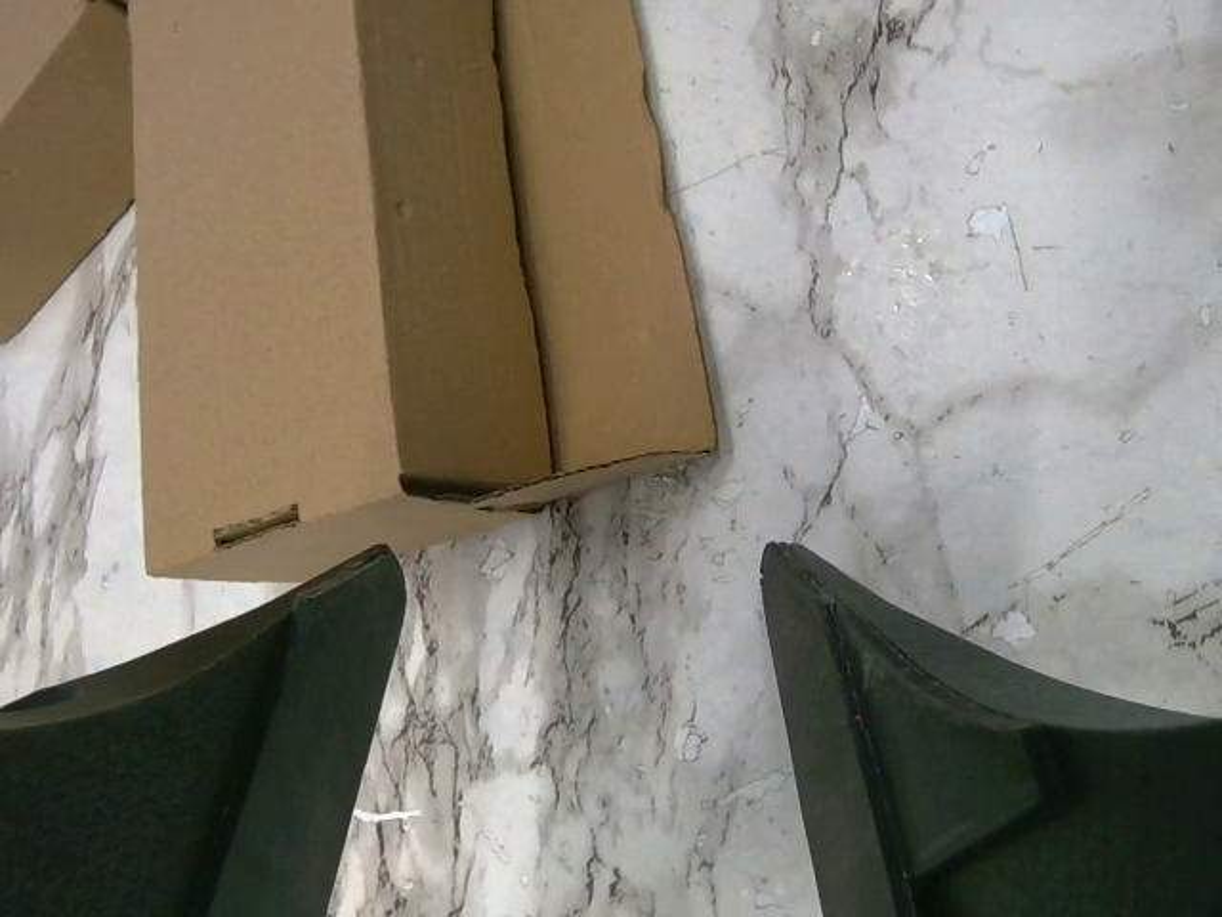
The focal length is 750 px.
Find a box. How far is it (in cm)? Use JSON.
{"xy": [413, 300], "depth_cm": 16.3}
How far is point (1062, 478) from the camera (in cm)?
14.3
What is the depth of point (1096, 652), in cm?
13.7
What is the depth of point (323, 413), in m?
0.16
